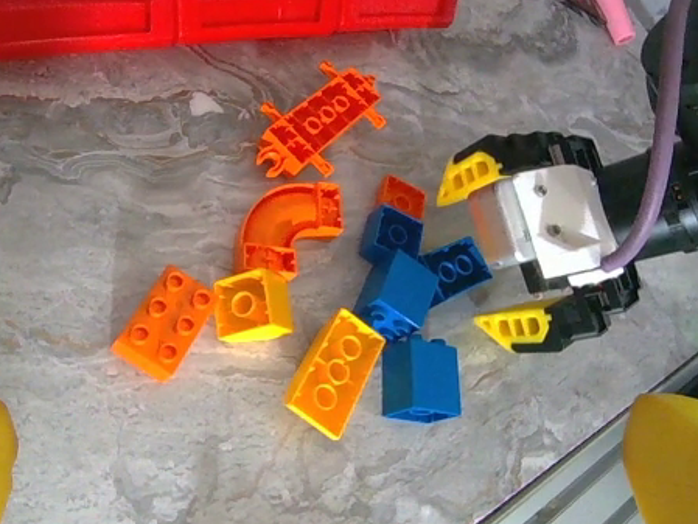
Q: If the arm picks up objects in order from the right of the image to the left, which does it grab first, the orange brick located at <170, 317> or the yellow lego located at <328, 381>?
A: the yellow lego
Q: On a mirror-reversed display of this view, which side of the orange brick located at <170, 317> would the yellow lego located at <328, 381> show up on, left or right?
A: left
